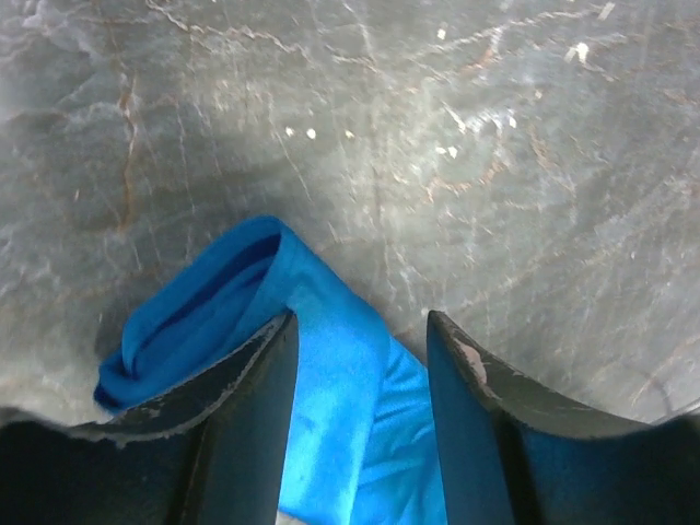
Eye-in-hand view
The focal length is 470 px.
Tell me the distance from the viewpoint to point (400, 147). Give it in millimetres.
168 millimeters

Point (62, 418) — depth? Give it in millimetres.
152 millimeters

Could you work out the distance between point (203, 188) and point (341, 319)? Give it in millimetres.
63 millimeters

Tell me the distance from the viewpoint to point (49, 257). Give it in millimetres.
129 millimeters

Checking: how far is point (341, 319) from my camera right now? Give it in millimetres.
164 millimeters

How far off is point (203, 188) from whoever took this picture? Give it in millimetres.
141 millimeters

